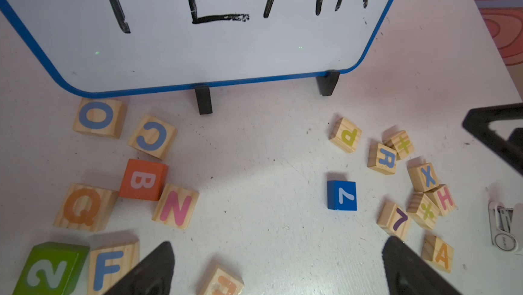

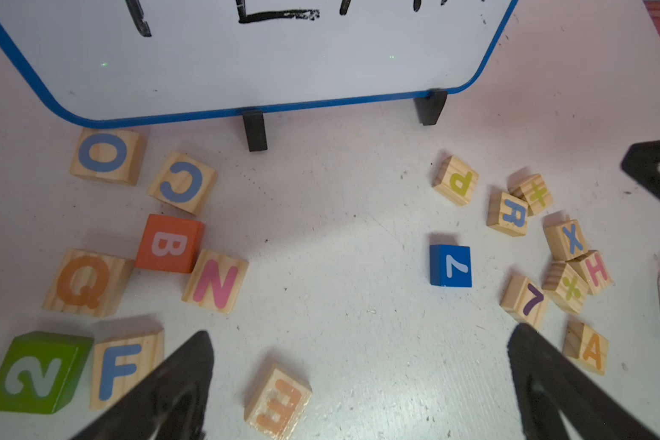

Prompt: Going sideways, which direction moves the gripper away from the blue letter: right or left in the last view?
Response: Right.

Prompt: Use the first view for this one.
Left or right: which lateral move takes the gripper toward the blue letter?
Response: Left.

